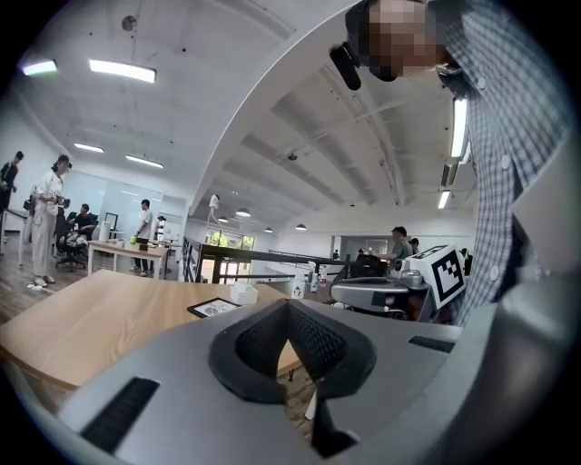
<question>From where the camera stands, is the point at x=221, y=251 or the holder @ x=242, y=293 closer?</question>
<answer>The holder @ x=242, y=293.</answer>
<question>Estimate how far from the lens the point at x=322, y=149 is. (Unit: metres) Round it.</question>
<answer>3.0 m.</answer>
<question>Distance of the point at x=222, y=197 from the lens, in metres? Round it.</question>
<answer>6.0 m.</answer>
